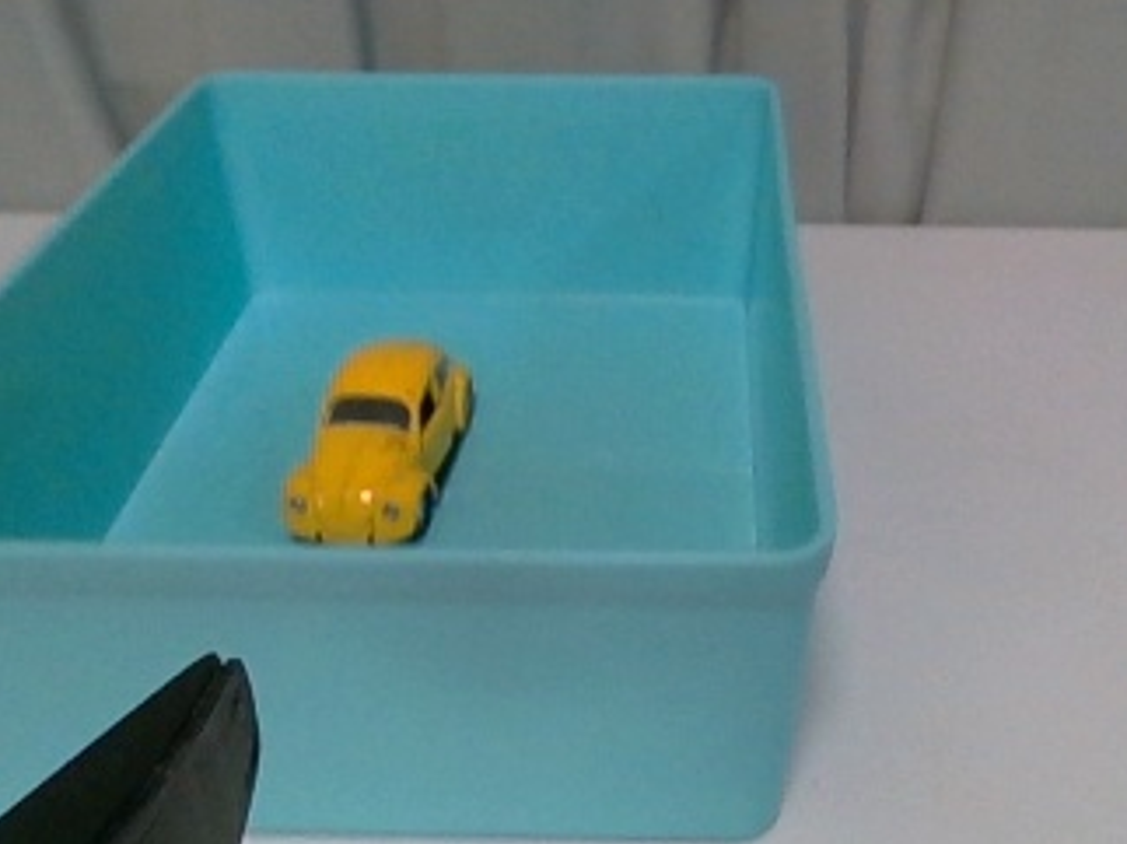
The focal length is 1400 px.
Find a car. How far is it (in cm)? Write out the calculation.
Position in the image: (379, 439)
Edges: (318, 423), (441, 474)
Size in the image = sqrt((441 - 318)^2 + (474 - 423)^2) = 133 px
Actual size ≈ 4.5 cm
Depth = focal length * actual size / size in the image = 1400 * 4.5 / 133 = 47.4 cm
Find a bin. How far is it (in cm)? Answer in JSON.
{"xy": [428, 709], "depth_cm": 34.2}
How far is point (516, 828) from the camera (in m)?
0.384
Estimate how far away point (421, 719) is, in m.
0.345
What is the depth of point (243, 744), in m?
0.100
